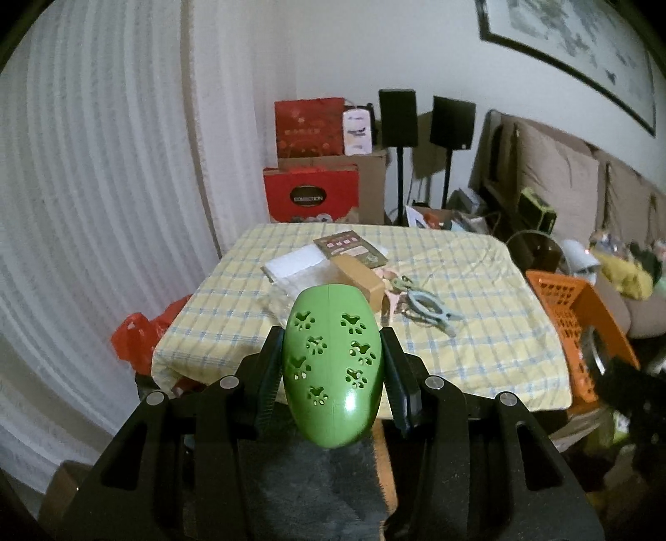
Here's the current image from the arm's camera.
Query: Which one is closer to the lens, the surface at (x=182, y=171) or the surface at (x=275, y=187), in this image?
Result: the surface at (x=182, y=171)
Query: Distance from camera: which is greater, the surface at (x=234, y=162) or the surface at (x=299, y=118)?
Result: the surface at (x=299, y=118)
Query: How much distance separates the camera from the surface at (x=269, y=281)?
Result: 42.1cm
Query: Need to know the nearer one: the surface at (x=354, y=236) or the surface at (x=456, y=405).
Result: the surface at (x=456, y=405)
